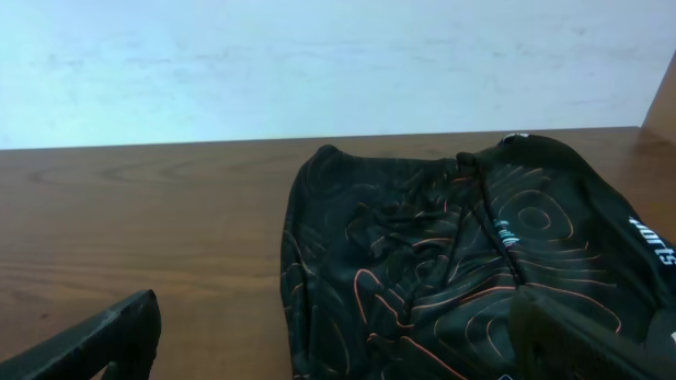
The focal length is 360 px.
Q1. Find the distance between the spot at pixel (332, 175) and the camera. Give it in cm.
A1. 47.6 centimetres

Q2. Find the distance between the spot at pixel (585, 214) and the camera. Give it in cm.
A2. 29.5 centimetres

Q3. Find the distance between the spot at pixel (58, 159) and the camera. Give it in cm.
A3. 56.0 centimetres

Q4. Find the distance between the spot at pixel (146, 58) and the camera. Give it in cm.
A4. 52.6 centimetres

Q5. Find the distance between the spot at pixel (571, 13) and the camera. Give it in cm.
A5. 51.5 centimetres

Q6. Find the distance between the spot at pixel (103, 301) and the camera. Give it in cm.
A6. 31.0 centimetres

